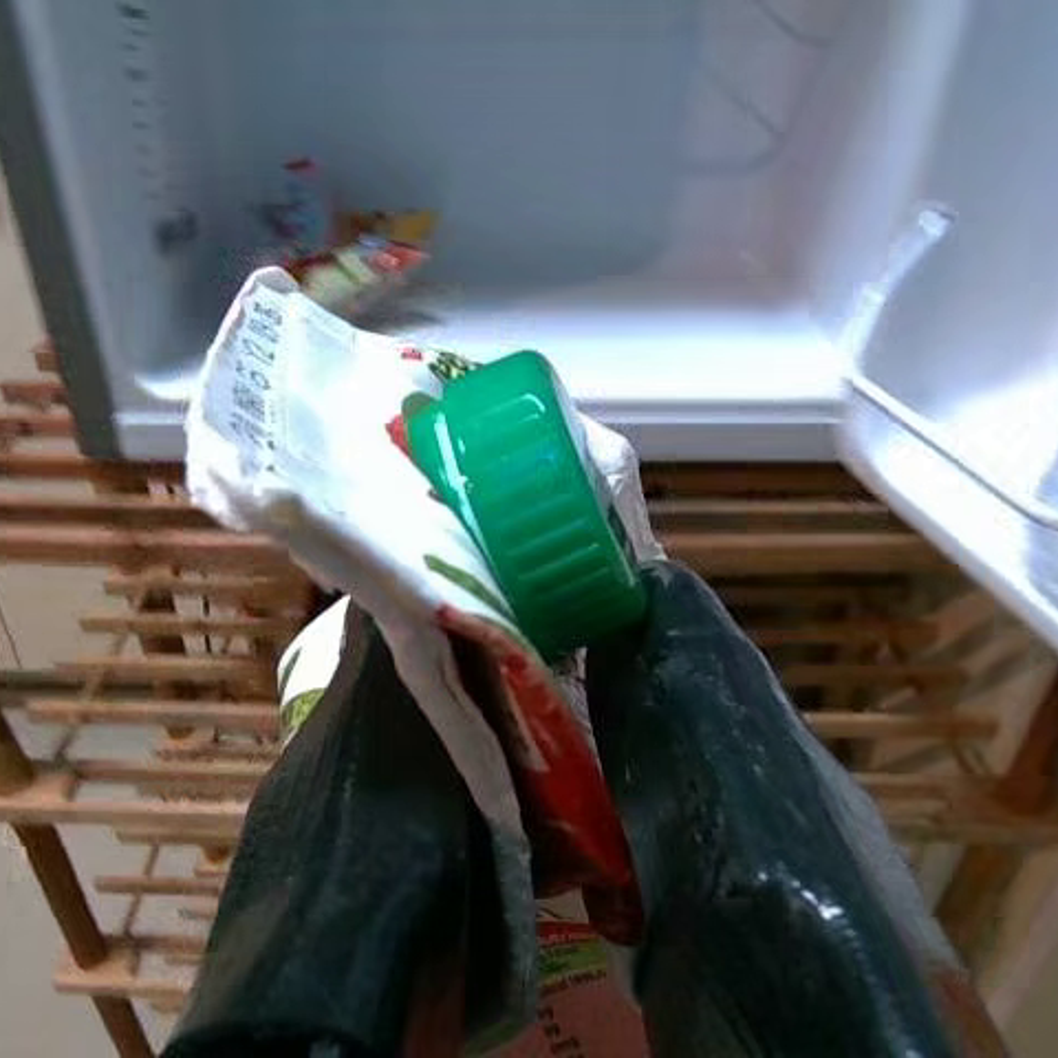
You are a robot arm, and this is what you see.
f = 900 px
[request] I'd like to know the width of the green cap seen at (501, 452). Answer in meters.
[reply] ~0.012 meters
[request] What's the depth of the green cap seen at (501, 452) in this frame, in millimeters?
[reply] ~74 millimeters
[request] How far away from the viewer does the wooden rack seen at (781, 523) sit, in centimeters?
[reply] ~40.3 centimeters
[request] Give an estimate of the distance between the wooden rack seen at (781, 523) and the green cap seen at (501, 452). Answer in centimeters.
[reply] ~35.8 centimeters
